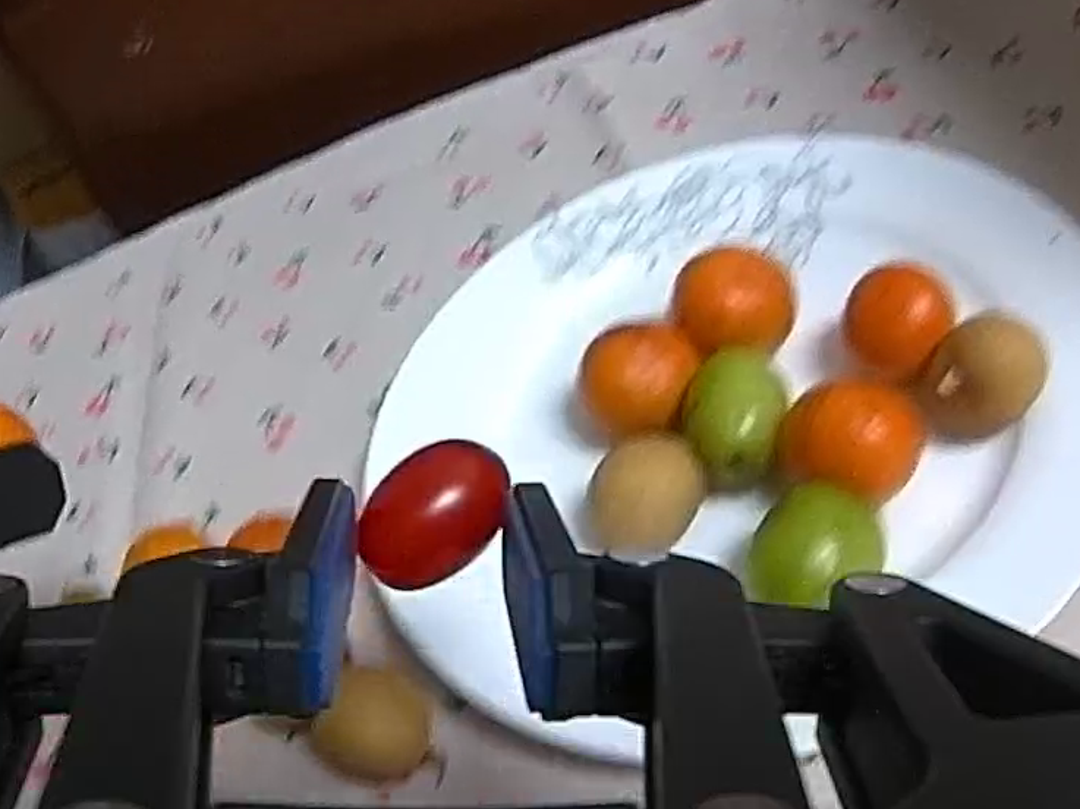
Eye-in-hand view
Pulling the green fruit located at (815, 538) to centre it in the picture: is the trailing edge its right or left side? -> right
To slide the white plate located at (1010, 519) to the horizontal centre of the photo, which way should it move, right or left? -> left
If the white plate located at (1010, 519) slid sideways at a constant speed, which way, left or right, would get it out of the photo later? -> left
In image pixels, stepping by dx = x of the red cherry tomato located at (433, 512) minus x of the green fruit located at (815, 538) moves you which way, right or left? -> left
